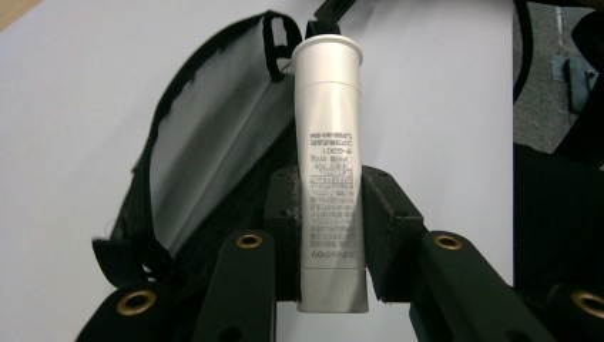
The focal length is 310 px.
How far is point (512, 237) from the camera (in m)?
0.21
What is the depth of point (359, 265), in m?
0.09
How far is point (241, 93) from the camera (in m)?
0.26
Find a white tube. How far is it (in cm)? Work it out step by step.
Location: (331, 171)
Edges: (299, 174), (360, 173)
Apparent span = √((360 - 299)² + (174 - 173)²) = 61 px
Physical span ≈ 2.1 cm
Depth = focal length × physical span / apparent span = 310 × 2.1 / 61 = 10.7 cm
